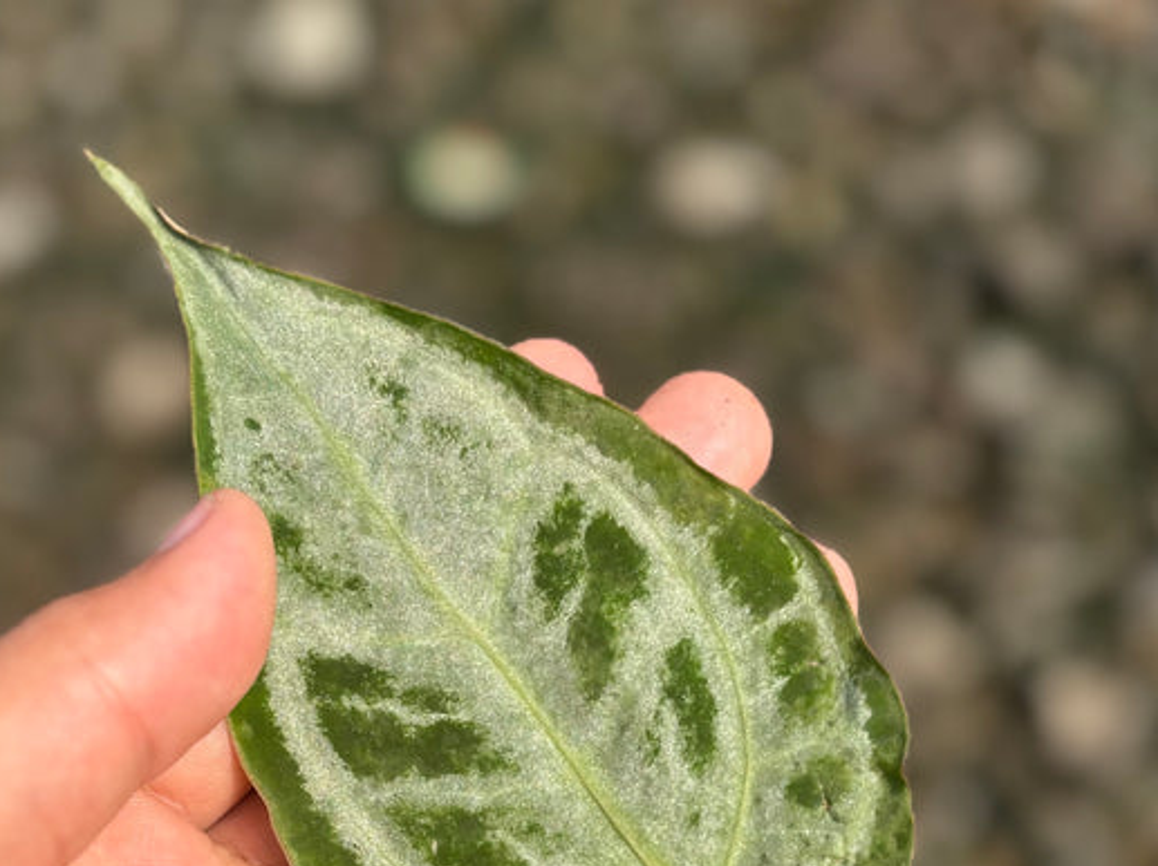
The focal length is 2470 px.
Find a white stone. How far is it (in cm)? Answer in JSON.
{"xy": [715, 184], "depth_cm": 70.7}
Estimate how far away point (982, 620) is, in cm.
66.0
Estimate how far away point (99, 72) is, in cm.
73.6
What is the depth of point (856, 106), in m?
0.72
